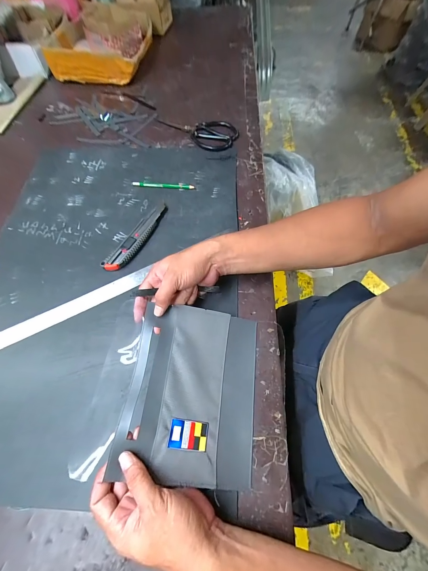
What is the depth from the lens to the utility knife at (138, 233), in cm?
46.8
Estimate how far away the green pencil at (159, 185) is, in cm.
53.1
